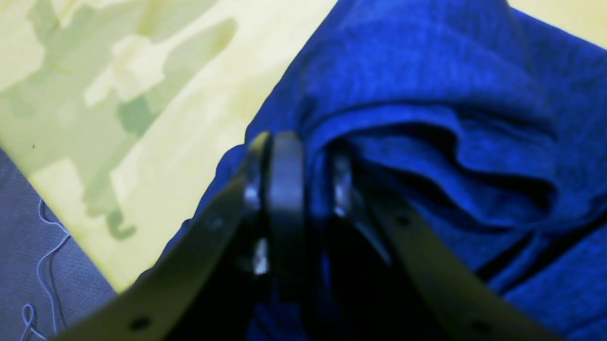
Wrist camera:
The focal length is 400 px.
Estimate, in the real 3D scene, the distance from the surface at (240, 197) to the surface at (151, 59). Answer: 14.0 cm
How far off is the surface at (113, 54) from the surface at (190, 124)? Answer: 5.9 cm
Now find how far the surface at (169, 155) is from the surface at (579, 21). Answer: 18.0 cm
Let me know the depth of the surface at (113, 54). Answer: 21.3 cm
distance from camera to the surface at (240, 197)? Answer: 9.3 cm
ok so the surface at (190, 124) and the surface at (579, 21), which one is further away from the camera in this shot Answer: the surface at (190, 124)
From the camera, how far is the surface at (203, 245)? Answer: 7.7 cm
